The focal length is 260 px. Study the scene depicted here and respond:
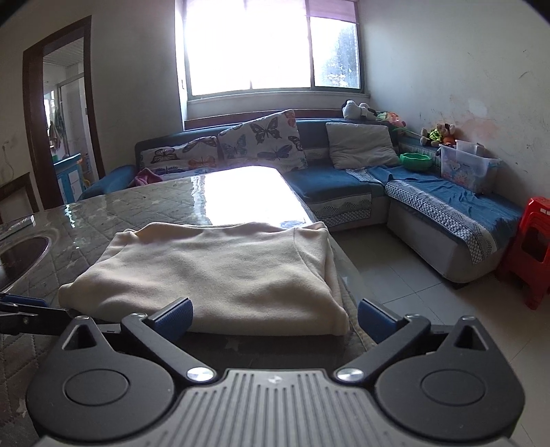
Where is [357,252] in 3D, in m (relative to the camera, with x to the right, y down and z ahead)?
(0.477, 0.085, 1.460)

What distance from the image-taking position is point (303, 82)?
244.0 centimetres

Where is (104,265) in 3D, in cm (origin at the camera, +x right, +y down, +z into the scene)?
(-18.4, 3.0, 23.0)

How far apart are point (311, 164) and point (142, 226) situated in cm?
176.8

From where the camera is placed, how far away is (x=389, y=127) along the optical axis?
1.99 m

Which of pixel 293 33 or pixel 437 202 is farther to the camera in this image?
pixel 293 33

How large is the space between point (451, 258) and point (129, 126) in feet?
7.77

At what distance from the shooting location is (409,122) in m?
2.02

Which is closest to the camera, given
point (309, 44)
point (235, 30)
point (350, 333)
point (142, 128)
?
point (350, 333)

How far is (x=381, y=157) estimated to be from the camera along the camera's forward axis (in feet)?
6.04

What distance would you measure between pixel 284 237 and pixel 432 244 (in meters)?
1.25

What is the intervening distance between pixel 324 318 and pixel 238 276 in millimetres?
84

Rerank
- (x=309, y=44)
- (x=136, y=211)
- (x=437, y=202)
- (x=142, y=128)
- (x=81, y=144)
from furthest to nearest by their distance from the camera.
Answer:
(x=81, y=144) → (x=309, y=44) → (x=142, y=128) → (x=437, y=202) → (x=136, y=211)

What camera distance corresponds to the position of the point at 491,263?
3.319 feet

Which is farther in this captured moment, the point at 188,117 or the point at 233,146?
the point at 188,117

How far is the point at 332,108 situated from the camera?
2.52 m

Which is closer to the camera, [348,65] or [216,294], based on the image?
[216,294]

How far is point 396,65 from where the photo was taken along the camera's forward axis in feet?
6.20

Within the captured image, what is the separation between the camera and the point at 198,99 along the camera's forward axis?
7.236 ft

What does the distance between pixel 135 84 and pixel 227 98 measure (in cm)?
99.0

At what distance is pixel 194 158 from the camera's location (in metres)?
1.72

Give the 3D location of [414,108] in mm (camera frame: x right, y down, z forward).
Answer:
(1266, -1190, 1891)

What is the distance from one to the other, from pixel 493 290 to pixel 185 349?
151.4cm
